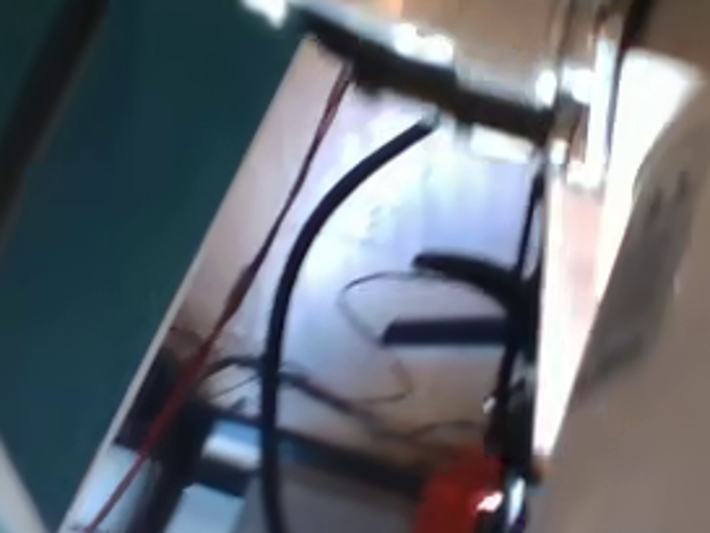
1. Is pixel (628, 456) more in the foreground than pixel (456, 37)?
yes
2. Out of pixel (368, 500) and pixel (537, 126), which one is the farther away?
pixel (368, 500)
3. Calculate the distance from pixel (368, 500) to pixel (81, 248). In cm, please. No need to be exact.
160 cm
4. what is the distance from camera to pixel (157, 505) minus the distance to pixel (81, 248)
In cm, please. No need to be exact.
168 cm
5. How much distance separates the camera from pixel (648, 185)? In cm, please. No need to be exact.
17 cm
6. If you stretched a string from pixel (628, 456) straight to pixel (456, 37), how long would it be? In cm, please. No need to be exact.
7 cm
